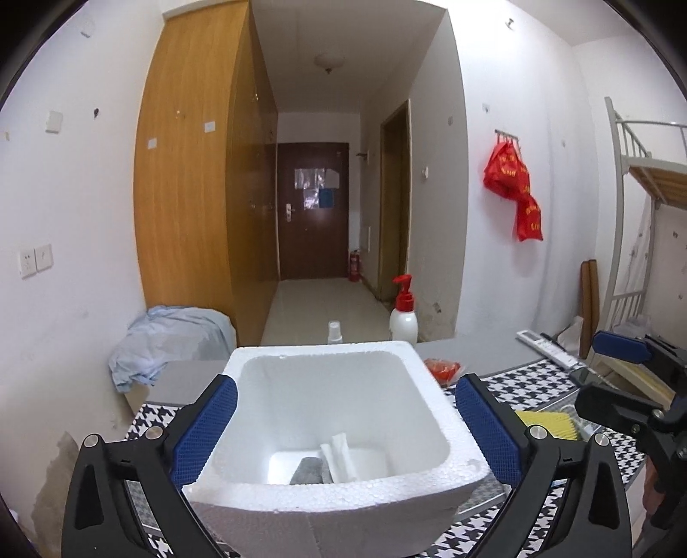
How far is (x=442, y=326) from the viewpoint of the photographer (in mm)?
1654

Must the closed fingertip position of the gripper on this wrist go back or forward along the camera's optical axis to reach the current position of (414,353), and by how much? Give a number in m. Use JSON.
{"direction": "forward", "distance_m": 0.116}

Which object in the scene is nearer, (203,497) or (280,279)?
(203,497)

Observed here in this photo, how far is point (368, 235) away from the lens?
3385 millimetres

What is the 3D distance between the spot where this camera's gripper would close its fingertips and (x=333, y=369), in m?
0.128

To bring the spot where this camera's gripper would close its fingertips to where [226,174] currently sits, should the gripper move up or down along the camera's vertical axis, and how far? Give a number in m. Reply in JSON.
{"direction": "up", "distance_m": 0.664}

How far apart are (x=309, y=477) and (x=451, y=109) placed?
1792 millimetres

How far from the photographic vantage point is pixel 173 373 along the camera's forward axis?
446 millimetres

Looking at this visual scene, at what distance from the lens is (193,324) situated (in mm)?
1155

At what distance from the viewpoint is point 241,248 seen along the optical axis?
5.150ft

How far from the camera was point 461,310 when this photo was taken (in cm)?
146.1

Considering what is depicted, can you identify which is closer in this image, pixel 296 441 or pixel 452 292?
pixel 296 441

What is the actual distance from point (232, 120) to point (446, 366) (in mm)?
1510

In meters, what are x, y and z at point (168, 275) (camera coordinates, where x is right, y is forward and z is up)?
(-0.981, 1.230, 0.127)

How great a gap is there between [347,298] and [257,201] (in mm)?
1573

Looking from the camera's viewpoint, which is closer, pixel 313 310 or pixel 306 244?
pixel 313 310

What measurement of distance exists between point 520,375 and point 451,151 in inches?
55.05

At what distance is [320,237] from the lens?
3.807m

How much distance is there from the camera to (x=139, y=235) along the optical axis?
1.118 metres

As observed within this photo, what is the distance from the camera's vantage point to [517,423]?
0.225 feet

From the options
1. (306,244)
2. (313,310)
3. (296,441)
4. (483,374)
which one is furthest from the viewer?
(306,244)

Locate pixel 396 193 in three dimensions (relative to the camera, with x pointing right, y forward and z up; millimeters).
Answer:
(545, 2615, 1117)

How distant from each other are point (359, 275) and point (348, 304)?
1.007m

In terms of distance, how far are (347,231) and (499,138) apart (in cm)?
283.5

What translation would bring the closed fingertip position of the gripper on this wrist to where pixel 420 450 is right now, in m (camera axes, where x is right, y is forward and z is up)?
(0.058, 0.045, -0.084)

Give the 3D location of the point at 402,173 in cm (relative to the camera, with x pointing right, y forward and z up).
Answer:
(53.8, 227.8, 119.4)

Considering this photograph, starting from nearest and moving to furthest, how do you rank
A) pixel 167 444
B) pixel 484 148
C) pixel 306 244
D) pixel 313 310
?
pixel 167 444 → pixel 484 148 → pixel 313 310 → pixel 306 244
